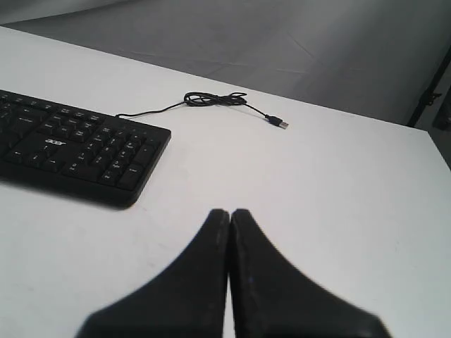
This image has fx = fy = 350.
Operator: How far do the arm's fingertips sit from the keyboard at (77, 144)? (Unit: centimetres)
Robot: Approximately 32 cm.
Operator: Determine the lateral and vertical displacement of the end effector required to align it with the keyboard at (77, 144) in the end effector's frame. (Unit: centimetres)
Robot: 17 cm left and 5 cm down.
